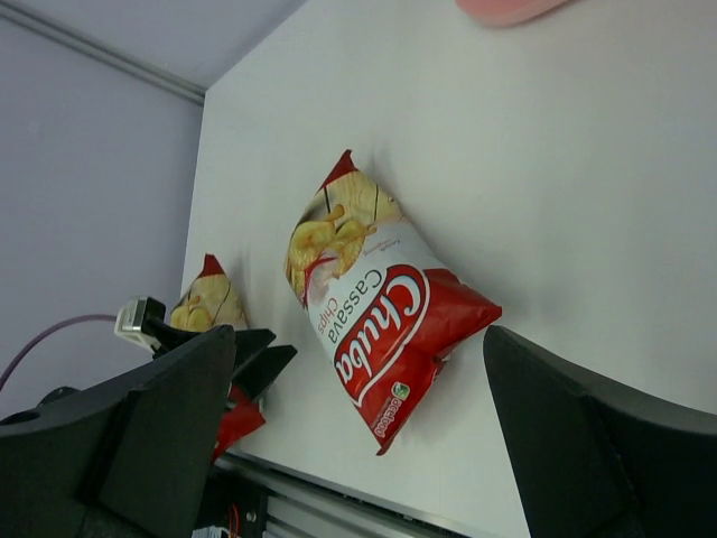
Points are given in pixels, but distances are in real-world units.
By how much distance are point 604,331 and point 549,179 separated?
0.130 m

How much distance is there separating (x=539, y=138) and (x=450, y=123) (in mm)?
102

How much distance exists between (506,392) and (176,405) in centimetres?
8.8

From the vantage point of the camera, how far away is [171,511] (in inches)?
3.94

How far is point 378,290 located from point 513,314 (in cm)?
11.5

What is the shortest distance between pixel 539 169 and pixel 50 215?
80.9 cm

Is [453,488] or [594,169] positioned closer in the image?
[594,169]

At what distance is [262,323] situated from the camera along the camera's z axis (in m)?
0.639

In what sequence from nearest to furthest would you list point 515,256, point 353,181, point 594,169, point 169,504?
point 169,504, point 594,169, point 515,256, point 353,181

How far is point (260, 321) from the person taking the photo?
645mm

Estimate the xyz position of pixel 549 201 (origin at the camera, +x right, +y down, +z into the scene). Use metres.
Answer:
(0.153, -0.060, 0.358)

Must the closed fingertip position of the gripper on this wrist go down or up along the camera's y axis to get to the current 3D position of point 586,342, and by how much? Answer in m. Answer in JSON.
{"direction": "down", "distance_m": 0.031}

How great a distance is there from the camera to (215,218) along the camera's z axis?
31.98 inches

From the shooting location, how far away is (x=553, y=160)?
0.361 m

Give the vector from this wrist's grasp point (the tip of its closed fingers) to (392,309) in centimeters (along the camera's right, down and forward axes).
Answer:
(2.7, 1.1, 21.8)

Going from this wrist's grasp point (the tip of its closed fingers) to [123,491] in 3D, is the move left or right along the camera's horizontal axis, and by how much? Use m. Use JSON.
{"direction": "left", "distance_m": 0.042}

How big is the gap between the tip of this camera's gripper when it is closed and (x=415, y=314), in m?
0.210

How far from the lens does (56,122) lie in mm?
791

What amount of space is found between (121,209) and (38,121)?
7.70 inches

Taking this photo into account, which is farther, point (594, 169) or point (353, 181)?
point (353, 181)

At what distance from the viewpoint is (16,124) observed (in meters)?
0.748

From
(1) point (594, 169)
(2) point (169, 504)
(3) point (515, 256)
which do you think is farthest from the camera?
(3) point (515, 256)

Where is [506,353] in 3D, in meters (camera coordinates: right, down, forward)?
(0.041, 0.023, 0.125)

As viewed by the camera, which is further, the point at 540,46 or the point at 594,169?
the point at 540,46

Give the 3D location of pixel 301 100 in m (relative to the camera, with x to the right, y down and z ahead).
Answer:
(-0.092, -0.262, 0.661)

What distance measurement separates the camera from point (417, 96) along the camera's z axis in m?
0.487

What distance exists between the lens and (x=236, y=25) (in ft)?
2.575
